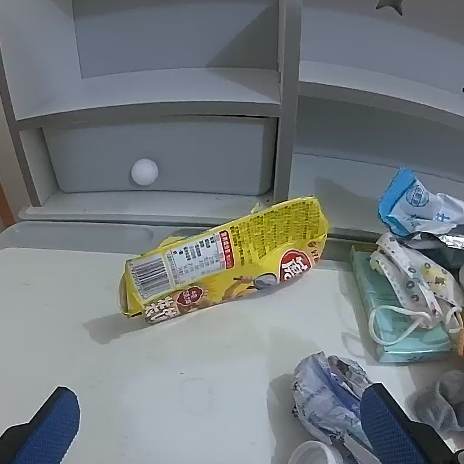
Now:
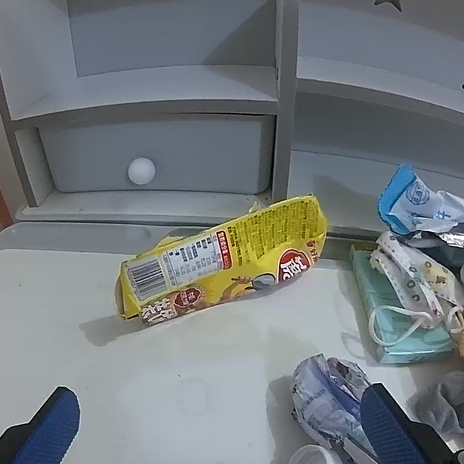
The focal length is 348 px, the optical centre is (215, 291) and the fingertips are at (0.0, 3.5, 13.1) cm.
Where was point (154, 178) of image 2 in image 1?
[157, 178]
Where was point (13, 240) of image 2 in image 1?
[16, 239]
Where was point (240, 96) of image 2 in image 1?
[242, 99]
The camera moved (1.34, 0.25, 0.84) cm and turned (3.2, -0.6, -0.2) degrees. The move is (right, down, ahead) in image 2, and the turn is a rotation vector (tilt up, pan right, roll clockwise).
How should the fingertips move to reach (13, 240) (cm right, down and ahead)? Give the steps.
Same point in image 1: (16, 239)
Lens distortion: too large to triangulate
Depth by eye ≈ 29.2 cm
Right of the camera ≈ -19.4 cm
Down from the camera ≈ -4.9 cm
From the fingertips = (right, down, depth) - fingertips = (-19.4, -4.9, 29.2) - (0.0, 3.5, 13.1) = (-19.4, -8.4, 16.1) cm
Between the fingers? no
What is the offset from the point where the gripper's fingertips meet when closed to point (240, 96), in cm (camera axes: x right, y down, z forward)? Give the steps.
Same point in image 1: (242, 99)
Lens distortion: too large to triangulate
Depth by eye ≈ 23.7 cm
Right of the camera ≈ 1.9 cm
Down from the camera ≈ -15.0 cm
From the fingertips = (right, down, depth) - fingertips = (1.9, -15.0, 23.7) - (0.0, 3.5, 13.1) = (1.9, -18.5, 10.6) cm
Between the fingers? no
